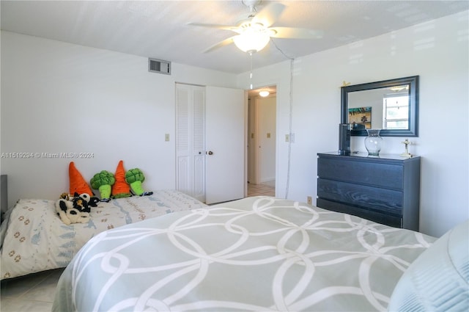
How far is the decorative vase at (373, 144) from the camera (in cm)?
263.3
